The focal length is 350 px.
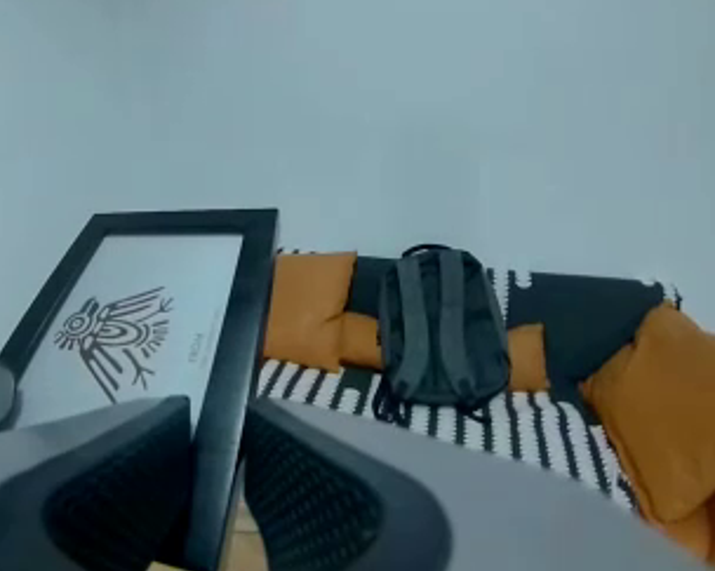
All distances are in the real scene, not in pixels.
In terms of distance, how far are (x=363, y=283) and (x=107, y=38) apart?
5.573ft

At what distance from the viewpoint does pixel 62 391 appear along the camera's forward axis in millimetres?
101

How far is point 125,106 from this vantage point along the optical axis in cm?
133.5

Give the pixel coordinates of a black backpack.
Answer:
(440,330)

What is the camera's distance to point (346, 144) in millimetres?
1172

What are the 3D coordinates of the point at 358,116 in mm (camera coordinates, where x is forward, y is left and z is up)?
(1134, -30, 558)

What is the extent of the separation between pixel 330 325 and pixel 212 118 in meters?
0.951

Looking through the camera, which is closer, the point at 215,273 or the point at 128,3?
the point at 215,273

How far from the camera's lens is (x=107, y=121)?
4.222 feet

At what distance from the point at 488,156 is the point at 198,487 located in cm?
117.5

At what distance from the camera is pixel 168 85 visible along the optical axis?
125.0cm

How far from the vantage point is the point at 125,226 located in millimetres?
139

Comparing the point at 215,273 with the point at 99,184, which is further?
the point at 99,184

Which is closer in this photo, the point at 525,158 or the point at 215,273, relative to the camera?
the point at 215,273

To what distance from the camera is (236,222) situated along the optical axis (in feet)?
0.480

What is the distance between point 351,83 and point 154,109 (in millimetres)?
941

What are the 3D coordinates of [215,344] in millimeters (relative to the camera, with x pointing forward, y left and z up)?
(120, 49, -22)

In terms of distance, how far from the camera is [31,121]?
3.078ft
